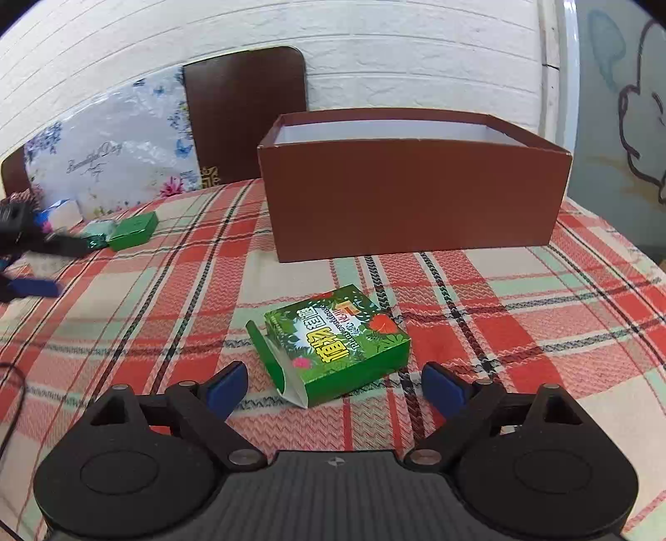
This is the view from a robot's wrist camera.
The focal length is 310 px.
I'd like the distance from the camera to the plain green box at 133,231. Roughly is fine.
Answer:
326mm
Say the depth of the open brown box at 412,196. Roughly is fine.
Answer:
230mm
Along the viewing direction, how far away is the shiny green packet at 94,239? Roughly is fine.
Answer:
326mm
